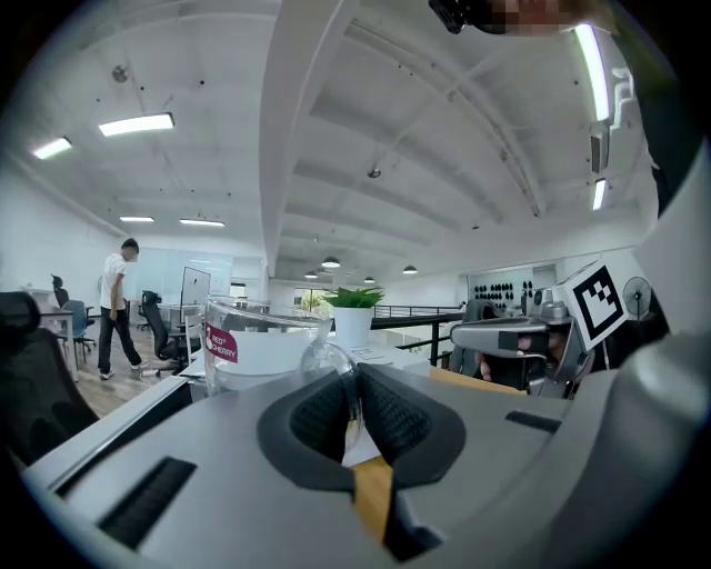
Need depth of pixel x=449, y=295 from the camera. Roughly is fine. From the viewpoint of this photo, pixel x=449, y=295 is 22 feet away.
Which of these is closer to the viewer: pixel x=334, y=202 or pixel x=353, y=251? Between pixel x=334, y=202 and pixel x=353, y=251, the one more in the foreground is pixel x=334, y=202.
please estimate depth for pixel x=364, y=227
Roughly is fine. Measured from the camera, pixel x=364, y=227 is 17 feet away.
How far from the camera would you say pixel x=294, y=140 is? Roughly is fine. In this image, the depth of pixel x=294, y=140 is roughly 8 feet.
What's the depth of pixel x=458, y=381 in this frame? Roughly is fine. Pixel x=458, y=381 has a depth from the camera of 2 feet.
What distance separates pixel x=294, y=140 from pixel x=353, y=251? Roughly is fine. Pixel x=294, y=140 and pixel x=353, y=251 sit about 15 feet from each other.
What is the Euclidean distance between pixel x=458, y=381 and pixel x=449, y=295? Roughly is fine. The segment joining pixel x=458, y=381 and pixel x=449, y=295 has a length of 23 feet.
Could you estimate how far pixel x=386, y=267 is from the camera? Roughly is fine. Pixel x=386, y=267 has a depth from the camera of 24 feet.
